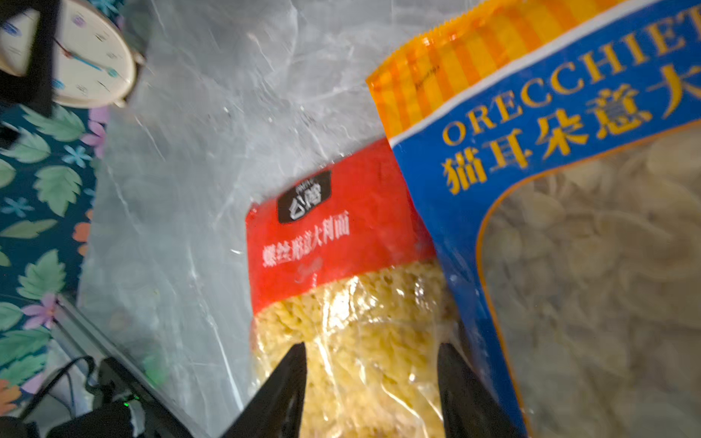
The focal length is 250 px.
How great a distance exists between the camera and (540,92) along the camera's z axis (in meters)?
0.095

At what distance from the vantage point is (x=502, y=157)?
10.0 cm

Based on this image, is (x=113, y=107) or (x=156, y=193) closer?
(x=156, y=193)

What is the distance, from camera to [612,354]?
0.274 feet

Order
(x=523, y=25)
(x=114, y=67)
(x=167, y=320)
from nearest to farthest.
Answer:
(x=523, y=25), (x=167, y=320), (x=114, y=67)

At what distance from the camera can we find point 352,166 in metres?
0.153

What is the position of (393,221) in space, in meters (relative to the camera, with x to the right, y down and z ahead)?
(0.023, 0.001, 0.128)

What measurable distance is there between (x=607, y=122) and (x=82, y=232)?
707mm

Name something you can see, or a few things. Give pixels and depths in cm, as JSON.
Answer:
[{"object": "blue-orange orecchiette bag", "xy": [577, 190], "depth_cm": 8.7}, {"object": "white clock", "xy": [80, 56], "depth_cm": 34.5}]

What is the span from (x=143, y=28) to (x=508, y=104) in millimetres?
512

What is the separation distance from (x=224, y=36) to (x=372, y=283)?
314mm

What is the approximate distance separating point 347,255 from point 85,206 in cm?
59.3

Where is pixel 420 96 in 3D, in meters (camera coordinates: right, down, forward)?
(0.038, -0.061, 0.131)

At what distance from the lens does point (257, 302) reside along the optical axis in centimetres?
17.4

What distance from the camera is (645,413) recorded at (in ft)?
0.260

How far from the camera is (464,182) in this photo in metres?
0.107

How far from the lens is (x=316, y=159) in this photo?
0.709 ft

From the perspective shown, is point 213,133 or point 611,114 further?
point 213,133
